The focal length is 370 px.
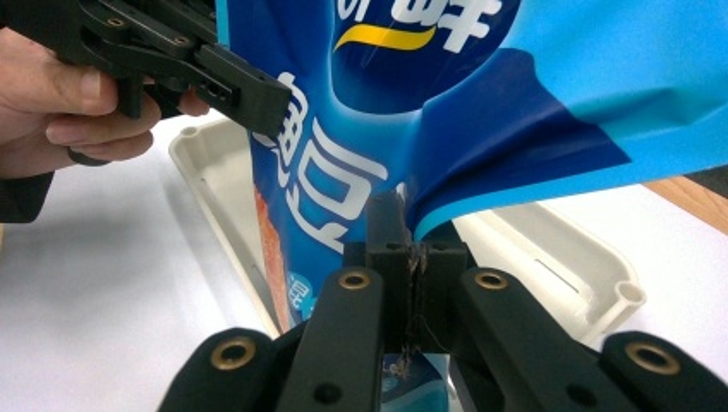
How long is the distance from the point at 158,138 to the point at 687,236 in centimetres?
48.8

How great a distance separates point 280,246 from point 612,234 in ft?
0.895

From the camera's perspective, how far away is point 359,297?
67 mm

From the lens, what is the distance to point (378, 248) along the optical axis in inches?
3.19

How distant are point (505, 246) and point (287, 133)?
206 millimetres

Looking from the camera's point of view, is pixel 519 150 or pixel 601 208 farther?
pixel 601 208

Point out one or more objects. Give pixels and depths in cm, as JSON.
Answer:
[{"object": "bag", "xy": [412, 103], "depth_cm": 9.6}]

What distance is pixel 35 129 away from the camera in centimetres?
19.5

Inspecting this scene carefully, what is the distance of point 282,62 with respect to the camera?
5.39 inches

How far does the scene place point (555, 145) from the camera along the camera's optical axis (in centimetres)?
7.2

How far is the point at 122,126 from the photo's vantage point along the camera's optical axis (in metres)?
0.199

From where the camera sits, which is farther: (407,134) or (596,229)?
(596,229)

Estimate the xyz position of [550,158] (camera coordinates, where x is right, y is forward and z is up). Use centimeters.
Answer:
(3.7, 7.3, 0.9)

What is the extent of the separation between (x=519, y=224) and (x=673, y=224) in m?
0.139

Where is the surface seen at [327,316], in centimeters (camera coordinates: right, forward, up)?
(-0.6, 6.2, -1.9)

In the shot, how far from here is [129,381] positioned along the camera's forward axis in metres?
0.216

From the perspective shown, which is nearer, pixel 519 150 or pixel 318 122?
pixel 519 150

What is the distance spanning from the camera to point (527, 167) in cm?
7.6
